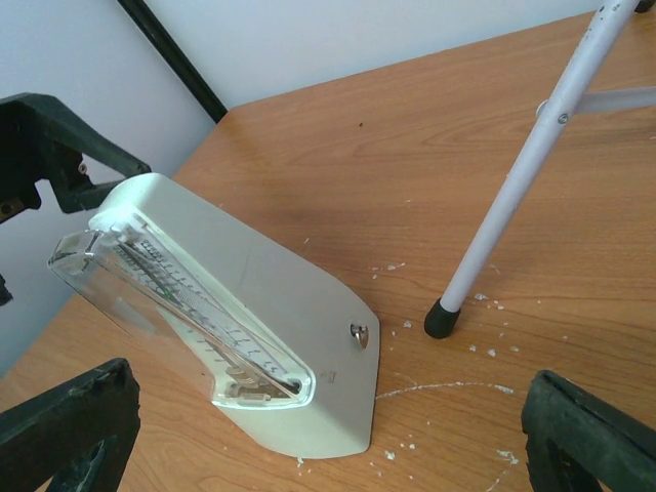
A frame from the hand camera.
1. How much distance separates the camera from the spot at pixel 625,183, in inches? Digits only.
11.3
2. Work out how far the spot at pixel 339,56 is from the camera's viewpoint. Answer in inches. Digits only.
25.5
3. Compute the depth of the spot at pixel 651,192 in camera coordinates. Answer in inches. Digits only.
10.8
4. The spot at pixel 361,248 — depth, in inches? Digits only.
14.9
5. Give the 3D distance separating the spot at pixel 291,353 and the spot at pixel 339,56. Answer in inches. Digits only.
22.1
